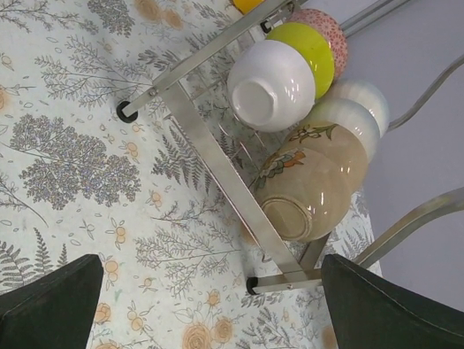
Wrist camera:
(1) teleop here, will the white bowl at (270, 77) fit between the pads at 130 mm open? Yes or no?
Solution: yes
(2) Guess how far the yellow bowl at (296, 34) is from the lens.
Solution: 477 mm, roughly.
(3) Work out how far the yellow bowl at (296, 34) is from the white bowl at (270, 77).
Solution: Close to 101 mm.
(4) From the camera, how far is the white bowl at (270, 77)?
Solution: Looks like 420 mm.
